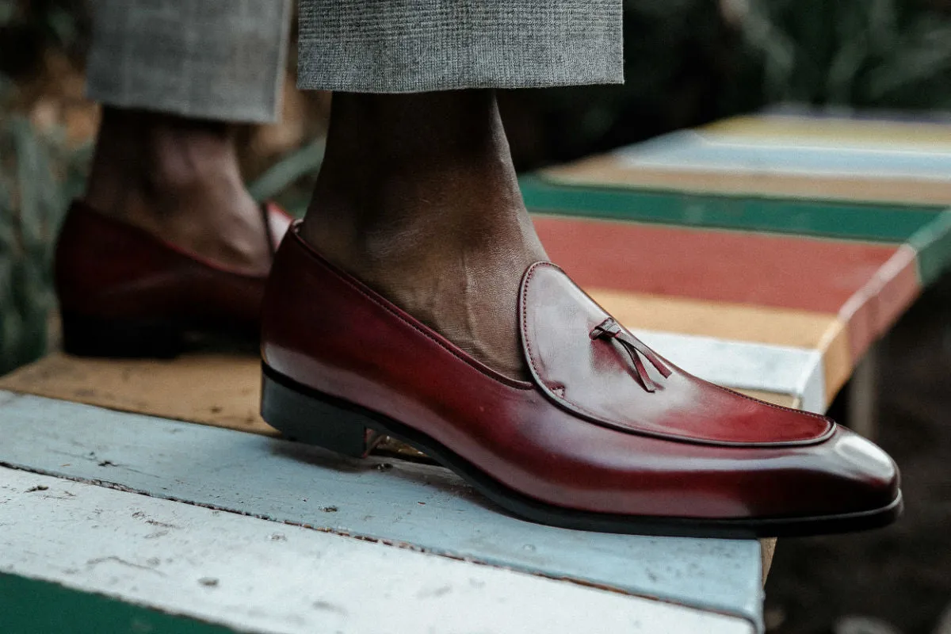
<question>Depth of the shoe sole at (370, 429) from the viewer, in inches? Just the number.</question>
<answer>26.0</answer>
<question>Distance of the burgundy leather loafer at (561, 418) from the lens, in inches? Just the number.</question>
<answer>23.0</answer>
<question>Camera-to-spot at pixel (127, 89) range, in inches? Just the number.</question>
<answer>30.8</answer>
<question>Distance of the spot at pixel (514, 406) from the lens, in inches? Just the number.</question>
<answer>23.2</answer>
